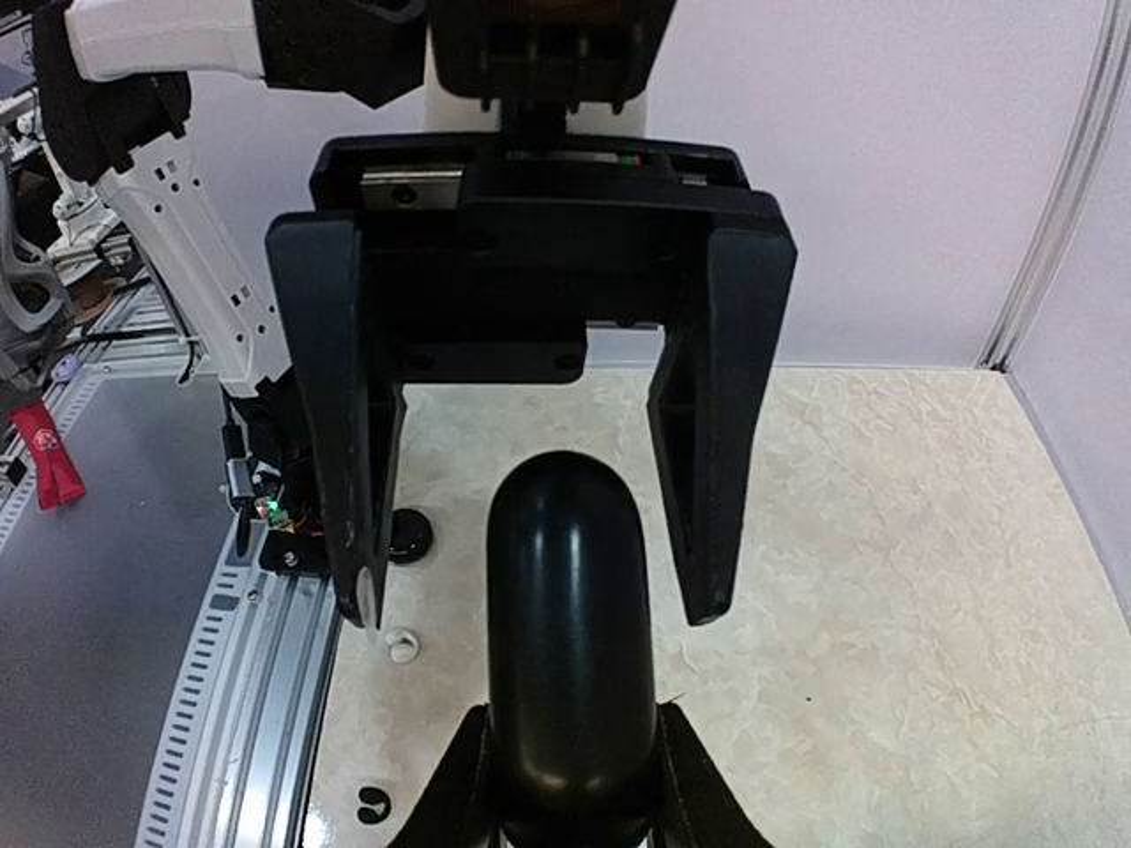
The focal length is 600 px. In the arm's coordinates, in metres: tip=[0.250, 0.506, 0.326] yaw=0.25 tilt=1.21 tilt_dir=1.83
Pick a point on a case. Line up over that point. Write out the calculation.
Case: at (571, 619)
Spot straight below the gripper: (575, 732)
Offset right in the image ~ 0.000 m
Offset up in the image ~ 0.009 m
Image right, in the arm's axes = (cos(yaw), sin(yaw)) = (cos(0.25), sin(0.25)) = (0.969, 0.247)
Image up, in the arm's axes = (-sin(yaw), cos(yaw)) = (-0.247, 0.969)
Move = offset right * image right + offset up * image up = 0.000 * (0.969, 0.247) + 0.009 * (-0.247, 0.969) = (-0.002, 0.009) m
Goal = tip + move = (0.250, 0.506) + (-0.002, 0.009) = (0.248, 0.515) m
Distance to move = sqrt((-0.002)**2 + 0.009**2) = 0.009 m
Already lined up (within 0.02 m)? 0.009 < 0.02, so yes
